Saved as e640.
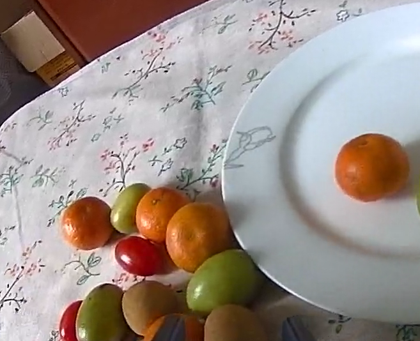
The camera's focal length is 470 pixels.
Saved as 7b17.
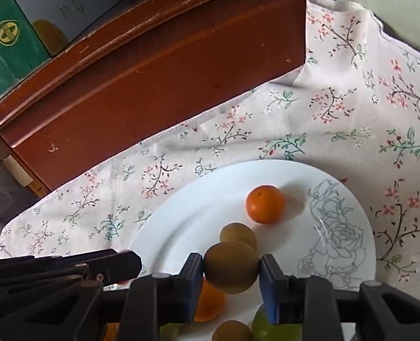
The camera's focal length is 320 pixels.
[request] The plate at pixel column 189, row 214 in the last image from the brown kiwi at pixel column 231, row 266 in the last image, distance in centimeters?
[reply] 15.7
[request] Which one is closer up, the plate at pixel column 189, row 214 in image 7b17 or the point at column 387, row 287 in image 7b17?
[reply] point at column 387, row 287 in image 7b17
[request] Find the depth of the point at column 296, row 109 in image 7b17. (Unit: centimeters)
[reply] 32.6
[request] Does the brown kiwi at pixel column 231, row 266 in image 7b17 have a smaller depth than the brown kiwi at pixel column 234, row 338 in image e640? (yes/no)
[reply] yes
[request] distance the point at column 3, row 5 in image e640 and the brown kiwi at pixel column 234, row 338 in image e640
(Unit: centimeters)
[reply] 63.1
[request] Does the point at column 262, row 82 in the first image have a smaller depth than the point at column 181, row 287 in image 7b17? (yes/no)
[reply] no
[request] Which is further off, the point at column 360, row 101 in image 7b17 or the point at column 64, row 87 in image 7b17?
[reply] point at column 64, row 87 in image 7b17
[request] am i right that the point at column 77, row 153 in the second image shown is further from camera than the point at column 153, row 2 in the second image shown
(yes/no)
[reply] yes
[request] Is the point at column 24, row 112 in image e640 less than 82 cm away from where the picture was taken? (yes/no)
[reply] yes
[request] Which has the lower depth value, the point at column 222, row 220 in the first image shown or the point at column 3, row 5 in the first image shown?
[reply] point at column 222, row 220 in the first image shown
